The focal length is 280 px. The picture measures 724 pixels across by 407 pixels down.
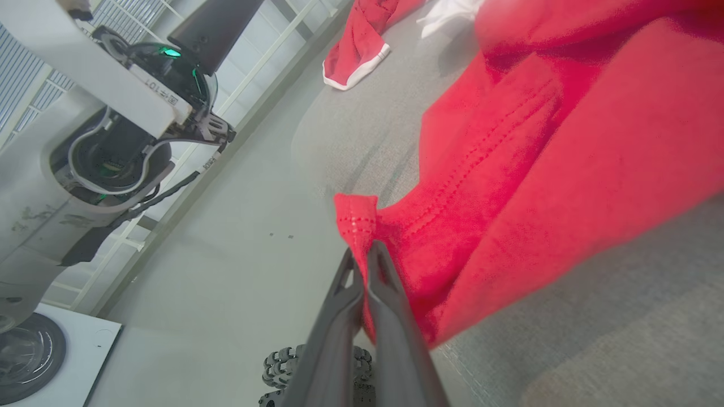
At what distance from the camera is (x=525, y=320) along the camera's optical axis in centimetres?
14.0

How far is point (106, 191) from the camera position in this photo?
0.16m

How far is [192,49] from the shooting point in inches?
6.88

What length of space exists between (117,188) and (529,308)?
9.37 inches

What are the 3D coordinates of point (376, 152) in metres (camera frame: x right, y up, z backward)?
(0.016, 0.079, -0.295)

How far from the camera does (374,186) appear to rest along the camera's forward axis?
10.55 inches

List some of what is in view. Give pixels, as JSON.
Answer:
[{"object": "cloth", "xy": [565, 113]}, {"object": "red hem", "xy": [357, 217]}]

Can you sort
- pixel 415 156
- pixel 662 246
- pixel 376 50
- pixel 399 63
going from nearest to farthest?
pixel 662 246, pixel 415 156, pixel 399 63, pixel 376 50

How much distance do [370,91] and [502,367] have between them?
0.34m

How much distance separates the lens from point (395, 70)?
1.148 ft

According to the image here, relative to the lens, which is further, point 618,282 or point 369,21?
point 369,21

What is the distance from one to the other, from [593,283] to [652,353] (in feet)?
0.11

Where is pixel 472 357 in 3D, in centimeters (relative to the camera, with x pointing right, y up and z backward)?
(6.1, -7.2, -15.2)

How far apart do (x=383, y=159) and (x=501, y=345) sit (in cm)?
19.4

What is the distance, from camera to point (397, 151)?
269 mm

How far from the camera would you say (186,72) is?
0.585ft

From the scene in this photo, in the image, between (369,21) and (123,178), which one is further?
(369,21)

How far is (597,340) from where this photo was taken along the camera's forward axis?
0.12 m
